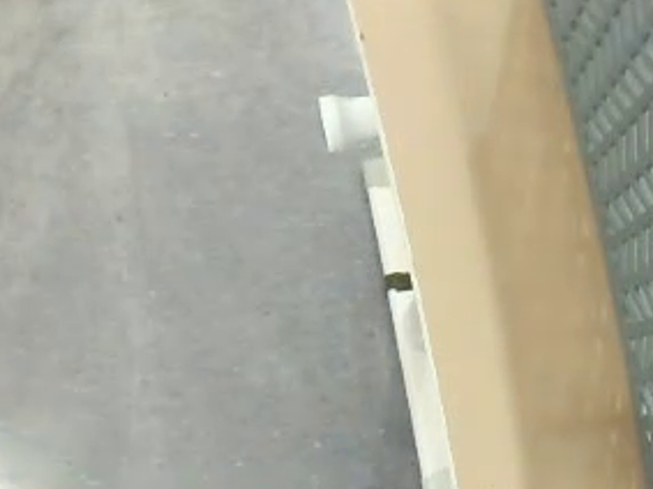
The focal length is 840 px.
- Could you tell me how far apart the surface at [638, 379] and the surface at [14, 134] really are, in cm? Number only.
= 116.5
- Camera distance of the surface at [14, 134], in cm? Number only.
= 126.4
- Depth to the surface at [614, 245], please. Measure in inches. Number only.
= 12.1
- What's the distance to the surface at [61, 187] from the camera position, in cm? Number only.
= 124.3
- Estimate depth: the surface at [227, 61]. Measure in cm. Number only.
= 127.8
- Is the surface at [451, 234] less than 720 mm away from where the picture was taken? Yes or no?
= yes
